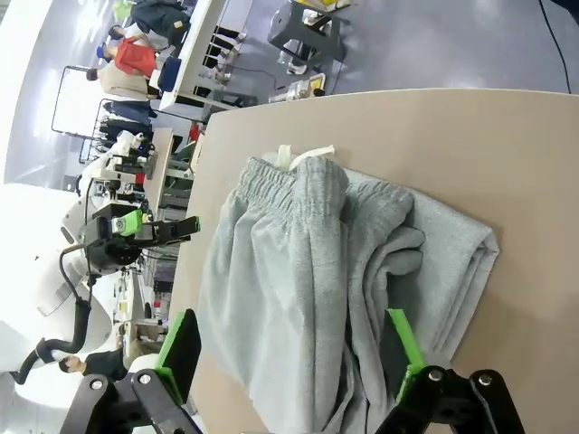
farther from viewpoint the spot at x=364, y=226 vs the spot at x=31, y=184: The spot at x=31, y=184.
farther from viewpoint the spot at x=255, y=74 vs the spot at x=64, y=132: The spot at x=64, y=132.
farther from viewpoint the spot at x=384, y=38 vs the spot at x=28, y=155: The spot at x=28, y=155.
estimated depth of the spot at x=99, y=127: 337 centimeters.
